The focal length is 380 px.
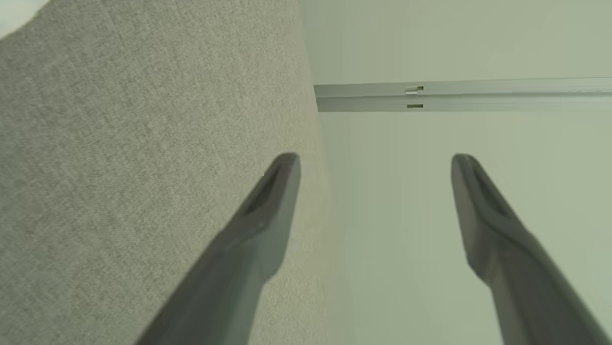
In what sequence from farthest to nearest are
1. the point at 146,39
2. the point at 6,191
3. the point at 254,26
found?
the point at 254,26 → the point at 146,39 → the point at 6,191

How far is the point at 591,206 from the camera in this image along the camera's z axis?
0.669m

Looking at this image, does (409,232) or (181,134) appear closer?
(181,134)

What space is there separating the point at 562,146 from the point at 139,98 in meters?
0.710

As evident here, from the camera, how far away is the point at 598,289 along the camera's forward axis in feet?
2.471

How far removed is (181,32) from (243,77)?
0.072m

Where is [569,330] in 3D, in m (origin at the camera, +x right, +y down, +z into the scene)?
(0.044, 0.027, 0.058)

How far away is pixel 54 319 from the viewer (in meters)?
0.151

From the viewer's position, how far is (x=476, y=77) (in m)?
0.602

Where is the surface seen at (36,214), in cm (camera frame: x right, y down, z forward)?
(-9.1, 1.4, 14.2)

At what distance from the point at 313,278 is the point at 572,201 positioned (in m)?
0.567

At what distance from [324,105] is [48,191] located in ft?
1.936

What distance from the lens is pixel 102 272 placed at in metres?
0.170

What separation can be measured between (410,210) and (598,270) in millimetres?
427

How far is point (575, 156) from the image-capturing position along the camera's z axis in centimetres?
63.6

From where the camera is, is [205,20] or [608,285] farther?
[608,285]

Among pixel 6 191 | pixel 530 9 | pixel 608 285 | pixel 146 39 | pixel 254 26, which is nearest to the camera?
pixel 6 191

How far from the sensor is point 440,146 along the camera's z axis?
2.252ft

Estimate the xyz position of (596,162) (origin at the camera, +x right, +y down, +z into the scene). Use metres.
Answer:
(0.534, -0.016, 0.626)

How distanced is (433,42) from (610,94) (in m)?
0.313

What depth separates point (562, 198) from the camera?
0.682 m

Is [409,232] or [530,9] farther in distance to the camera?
[409,232]

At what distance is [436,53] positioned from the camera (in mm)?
605
